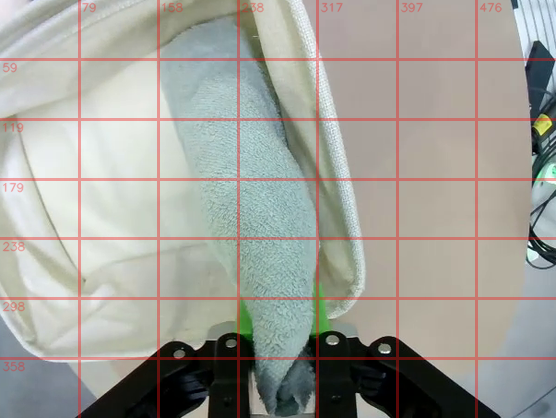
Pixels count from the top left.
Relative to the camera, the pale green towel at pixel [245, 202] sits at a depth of 14 cm.
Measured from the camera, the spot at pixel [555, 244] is 47 cm away.
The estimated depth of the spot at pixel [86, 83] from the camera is 22 cm.
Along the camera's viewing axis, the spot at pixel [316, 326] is 12 cm out.
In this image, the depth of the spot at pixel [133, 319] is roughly 24 cm.
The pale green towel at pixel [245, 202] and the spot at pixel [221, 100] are 7 cm apart.
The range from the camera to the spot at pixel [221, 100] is 17 cm.
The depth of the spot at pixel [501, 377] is 196 cm.
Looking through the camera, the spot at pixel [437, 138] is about 31 cm away.
